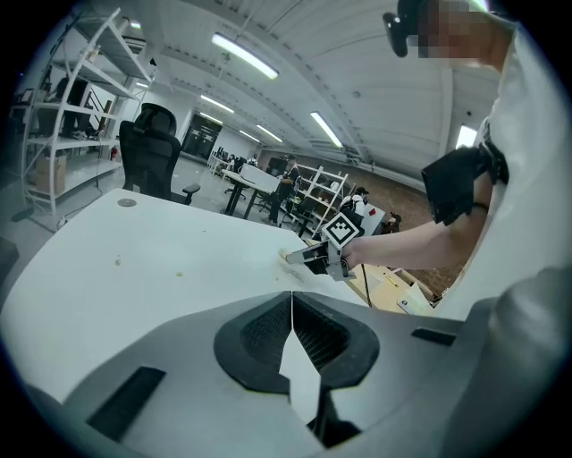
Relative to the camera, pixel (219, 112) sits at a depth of 423.1 cm.
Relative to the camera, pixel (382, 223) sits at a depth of 278.8 cm.
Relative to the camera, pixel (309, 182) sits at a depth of 433.7 cm.
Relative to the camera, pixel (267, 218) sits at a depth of 339.1 cm.
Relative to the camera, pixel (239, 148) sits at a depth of 510.4 cm.
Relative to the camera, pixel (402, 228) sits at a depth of 270.4 cm.
